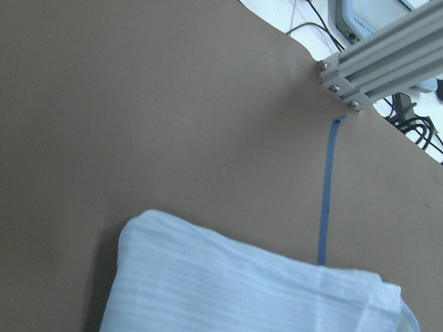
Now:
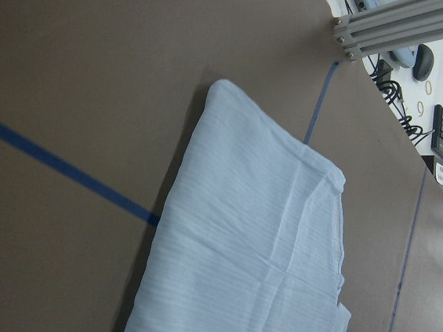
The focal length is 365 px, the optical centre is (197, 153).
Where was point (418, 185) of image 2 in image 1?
out of view
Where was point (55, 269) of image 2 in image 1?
out of view
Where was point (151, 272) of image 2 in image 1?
out of view
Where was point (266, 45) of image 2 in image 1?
[218, 129]
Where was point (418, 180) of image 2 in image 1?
out of view
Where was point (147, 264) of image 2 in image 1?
out of view
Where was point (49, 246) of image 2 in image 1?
out of view
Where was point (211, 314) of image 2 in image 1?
out of view
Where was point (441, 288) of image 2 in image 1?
out of view
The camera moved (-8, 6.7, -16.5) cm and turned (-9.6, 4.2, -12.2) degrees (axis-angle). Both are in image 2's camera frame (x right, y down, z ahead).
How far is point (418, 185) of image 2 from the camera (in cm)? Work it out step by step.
In image 1: out of view, so can't triangulate
Depth ≈ 75.2 cm
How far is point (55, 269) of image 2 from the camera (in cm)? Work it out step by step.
In image 1: out of view, so can't triangulate
Depth ≈ 27.5 cm
